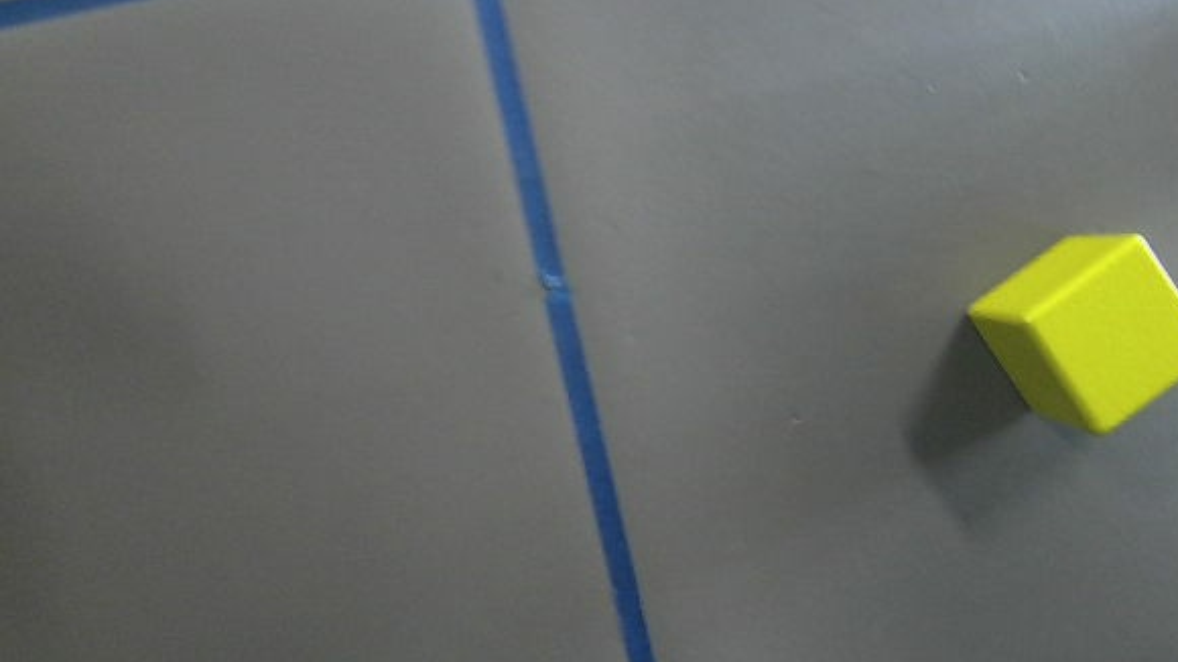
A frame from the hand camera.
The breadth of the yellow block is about 63 mm.
